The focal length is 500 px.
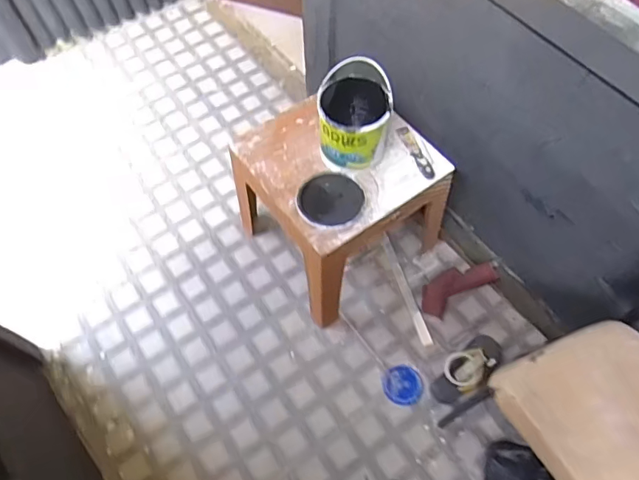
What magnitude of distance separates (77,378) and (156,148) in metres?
0.907

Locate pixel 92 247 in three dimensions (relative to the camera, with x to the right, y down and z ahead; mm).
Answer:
(-802, 25, 1756)

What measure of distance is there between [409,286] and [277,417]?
1.932ft

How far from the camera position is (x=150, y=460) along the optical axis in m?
1.404

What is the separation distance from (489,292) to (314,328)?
1.923ft

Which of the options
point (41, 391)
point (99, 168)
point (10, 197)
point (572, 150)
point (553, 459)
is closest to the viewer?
point (553, 459)

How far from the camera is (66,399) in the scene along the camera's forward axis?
58.20 inches

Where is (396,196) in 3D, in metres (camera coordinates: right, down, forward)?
(0.200, -0.112, 1.289)

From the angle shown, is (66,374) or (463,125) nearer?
(463,125)

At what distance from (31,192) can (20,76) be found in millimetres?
748

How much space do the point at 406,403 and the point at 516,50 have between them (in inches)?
38.75

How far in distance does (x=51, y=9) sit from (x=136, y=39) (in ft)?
1.148

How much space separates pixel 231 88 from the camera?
2096 mm

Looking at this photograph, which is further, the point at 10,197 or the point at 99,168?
the point at 99,168

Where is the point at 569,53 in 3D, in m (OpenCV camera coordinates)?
(0.479, -0.357, 0.952)

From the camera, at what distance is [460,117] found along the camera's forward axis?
1.356 m

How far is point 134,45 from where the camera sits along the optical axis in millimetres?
2244

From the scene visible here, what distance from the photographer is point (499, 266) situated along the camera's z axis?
5.145 feet

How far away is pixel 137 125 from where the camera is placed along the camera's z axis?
2.057 metres

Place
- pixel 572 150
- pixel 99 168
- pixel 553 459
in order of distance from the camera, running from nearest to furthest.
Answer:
pixel 553 459 → pixel 572 150 → pixel 99 168

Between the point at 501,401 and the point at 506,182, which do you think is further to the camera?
the point at 506,182

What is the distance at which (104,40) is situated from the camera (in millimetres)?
2267

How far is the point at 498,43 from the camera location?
1.087 metres
